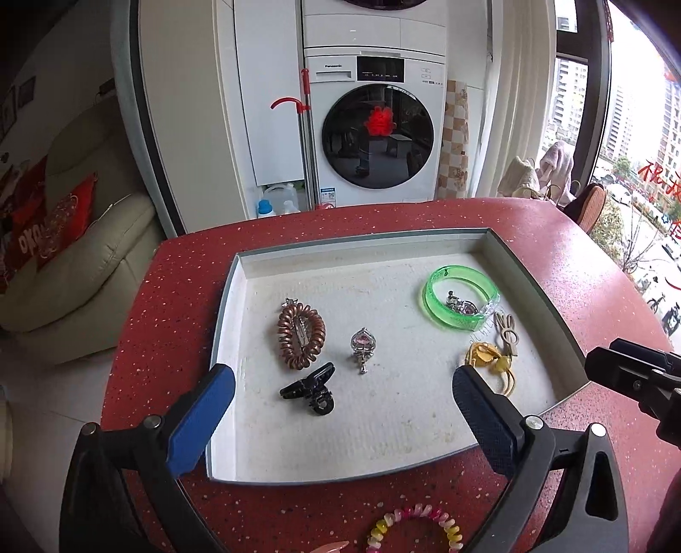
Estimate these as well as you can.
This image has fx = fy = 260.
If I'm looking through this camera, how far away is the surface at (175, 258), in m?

0.321m

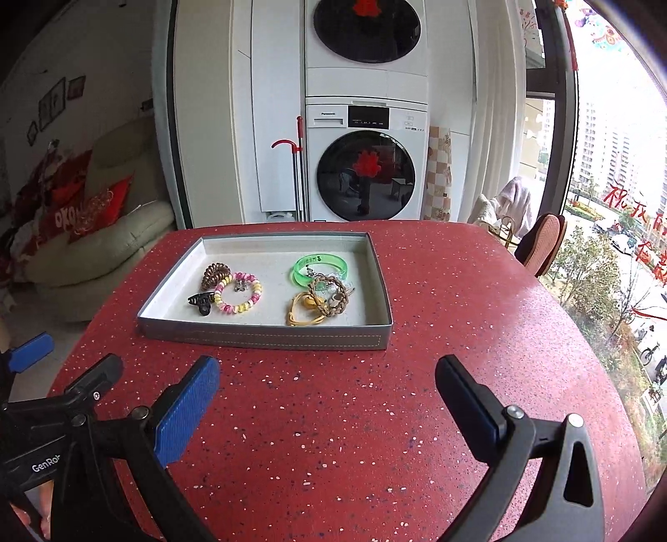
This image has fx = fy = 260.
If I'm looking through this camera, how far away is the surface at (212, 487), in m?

0.139m

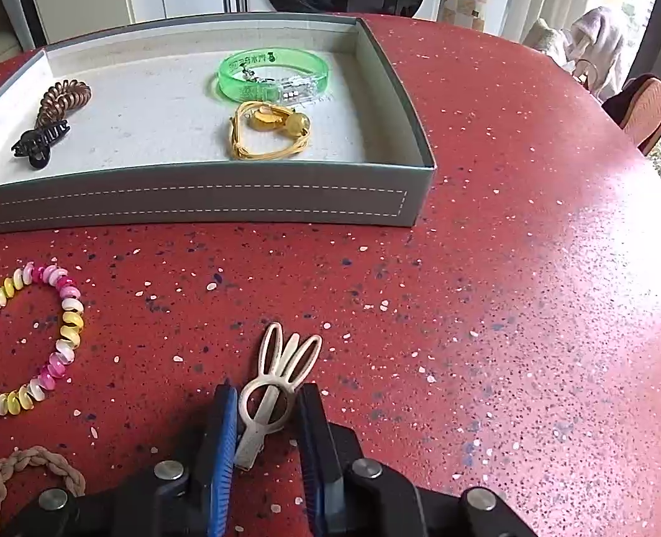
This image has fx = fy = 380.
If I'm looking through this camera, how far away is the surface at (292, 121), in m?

0.202m

